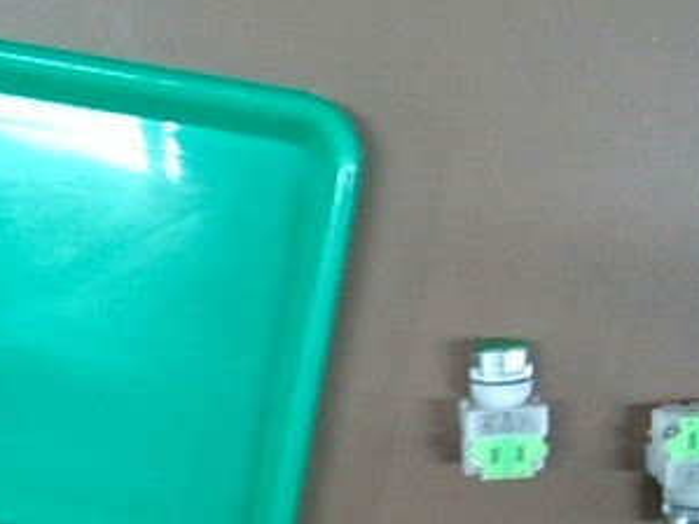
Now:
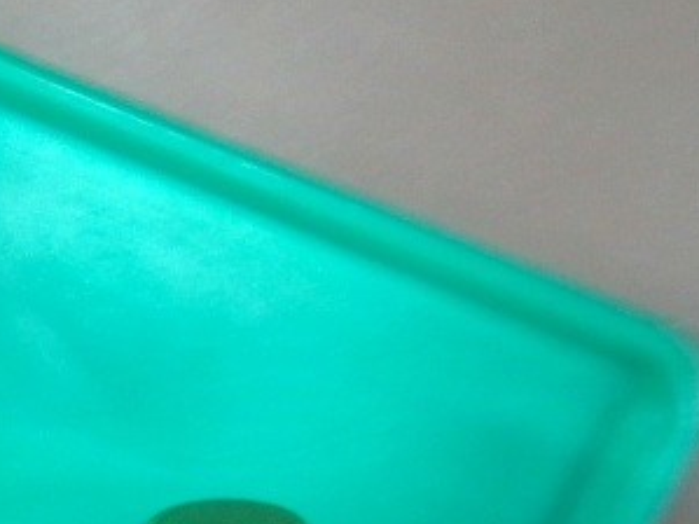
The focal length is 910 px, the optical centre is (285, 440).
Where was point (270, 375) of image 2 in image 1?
[40, 216]
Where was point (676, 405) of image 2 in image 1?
[333, 152]
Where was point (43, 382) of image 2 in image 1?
out of view
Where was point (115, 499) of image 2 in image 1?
out of view
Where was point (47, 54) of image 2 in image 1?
out of view
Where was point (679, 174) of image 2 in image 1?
out of view
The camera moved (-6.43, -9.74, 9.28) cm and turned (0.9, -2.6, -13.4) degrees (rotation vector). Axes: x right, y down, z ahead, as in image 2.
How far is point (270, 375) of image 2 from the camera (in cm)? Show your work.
Same point in image 1: (40, 216)
Lens distortion: small
Without the rotation = (40, 216) rotated by (-0.9, 2.6, 13.4) degrees = (140, 188)
Disparity in y = 188 - 375 = -187 px
Pixels from centre = 188 - 440 = -252 px
Depth = (focal length * move down - pixels from centre * move ahead) / disparity = (910 * (-9.74) - (-252) * 9.28) / (-187) = (-8863.4 - (-2338.56)) / (-187) = -6524.84 / (-187) = 34.9 cm
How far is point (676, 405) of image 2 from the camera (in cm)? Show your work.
Same point in image 1: (333, 152)
Lens distortion: small
Without the rotation = (333, 152) rotated by (-0.9, 2.6, 13.4) degrees = (438, 190)
Disparity in x = 438 - 676 = -238 px
Pixels from centre = 438 - 285 = 153 px
Depth = (focal length * move right - pixels from centre * move ahead) / disparity = (910 * (-6.43) - 153 * 9.28) / (-238) = (-5851.3 - 1419.84) / (-238) = -7271.14 / (-238) = 30.6 cm
